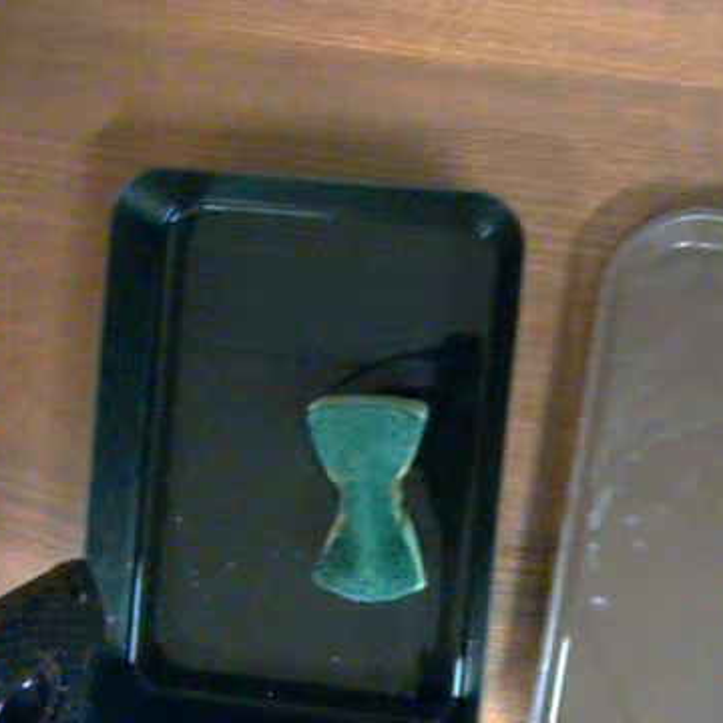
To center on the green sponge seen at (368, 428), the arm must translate left.
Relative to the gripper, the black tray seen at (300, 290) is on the left.
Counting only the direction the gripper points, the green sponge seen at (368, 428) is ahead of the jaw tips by 19 centimetres.
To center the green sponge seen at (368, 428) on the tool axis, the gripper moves 3 centimetres left and 9 centimetres down.
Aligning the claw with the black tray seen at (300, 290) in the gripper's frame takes 6 centimetres left and 4 centimetres down.
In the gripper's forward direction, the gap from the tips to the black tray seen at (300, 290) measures 24 centimetres.
